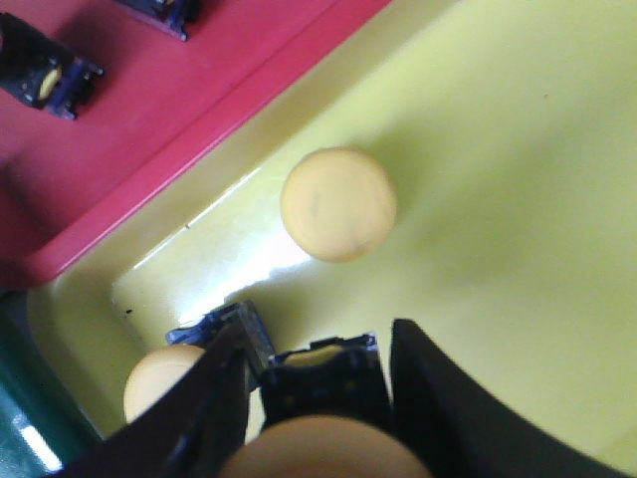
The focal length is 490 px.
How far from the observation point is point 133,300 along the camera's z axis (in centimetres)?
24.6

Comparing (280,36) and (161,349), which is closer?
(161,349)

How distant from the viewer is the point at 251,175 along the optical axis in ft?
0.79

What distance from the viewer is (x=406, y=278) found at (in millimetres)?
230

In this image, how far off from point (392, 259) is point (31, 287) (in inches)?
6.39

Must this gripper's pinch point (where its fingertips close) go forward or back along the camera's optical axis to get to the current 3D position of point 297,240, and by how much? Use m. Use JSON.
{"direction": "forward", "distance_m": 0.044}

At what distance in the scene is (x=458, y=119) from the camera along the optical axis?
0.739 ft

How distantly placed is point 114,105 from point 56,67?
4.0 cm

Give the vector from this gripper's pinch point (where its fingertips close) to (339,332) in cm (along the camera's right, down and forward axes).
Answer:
(0.8, 1.8, 11.7)

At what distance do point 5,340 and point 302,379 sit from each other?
145 millimetres

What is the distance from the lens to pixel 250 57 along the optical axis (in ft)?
0.79

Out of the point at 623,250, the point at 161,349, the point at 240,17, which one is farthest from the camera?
the point at 240,17

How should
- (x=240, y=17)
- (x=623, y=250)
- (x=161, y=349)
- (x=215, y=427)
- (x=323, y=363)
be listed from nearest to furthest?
1. (x=215, y=427)
2. (x=323, y=363)
3. (x=161, y=349)
4. (x=623, y=250)
5. (x=240, y=17)

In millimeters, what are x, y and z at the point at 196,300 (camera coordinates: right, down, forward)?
(-62, 36, 243)

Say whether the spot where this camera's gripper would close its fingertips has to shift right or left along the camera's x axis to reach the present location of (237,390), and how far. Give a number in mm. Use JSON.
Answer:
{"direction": "left", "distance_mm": 18}

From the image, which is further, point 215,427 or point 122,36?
point 122,36

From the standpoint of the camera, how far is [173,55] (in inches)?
9.60

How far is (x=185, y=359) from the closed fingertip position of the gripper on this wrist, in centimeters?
6.7

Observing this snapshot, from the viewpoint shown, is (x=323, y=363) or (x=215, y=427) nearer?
(x=215, y=427)

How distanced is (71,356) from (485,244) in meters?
0.19

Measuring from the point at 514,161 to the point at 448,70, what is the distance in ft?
0.17

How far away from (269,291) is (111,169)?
101 millimetres

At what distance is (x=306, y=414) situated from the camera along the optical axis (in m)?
0.10

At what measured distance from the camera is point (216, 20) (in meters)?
0.24

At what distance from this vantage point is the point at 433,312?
0.749 feet

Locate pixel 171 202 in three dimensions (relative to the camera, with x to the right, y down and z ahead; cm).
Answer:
(-7.0, -1.2, 22.6)

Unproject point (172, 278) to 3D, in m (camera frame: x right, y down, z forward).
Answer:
(-0.075, 0.025, 0.245)
